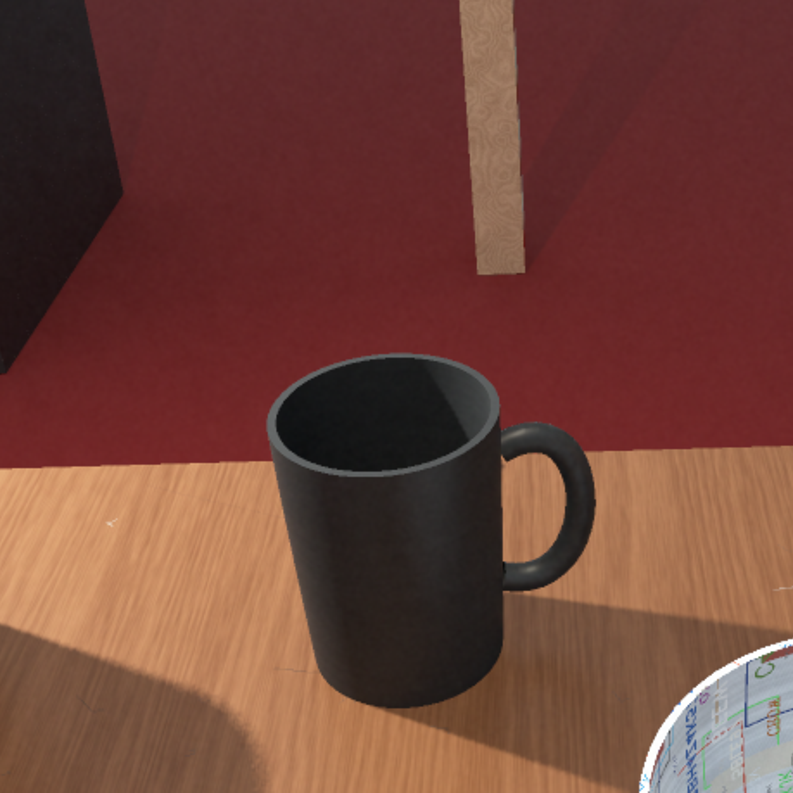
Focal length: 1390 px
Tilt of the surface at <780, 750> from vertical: 5 degrees
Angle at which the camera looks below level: 31 degrees
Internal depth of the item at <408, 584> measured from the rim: 9 cm
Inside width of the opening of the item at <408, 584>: 7 cm
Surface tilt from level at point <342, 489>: 89 degrees
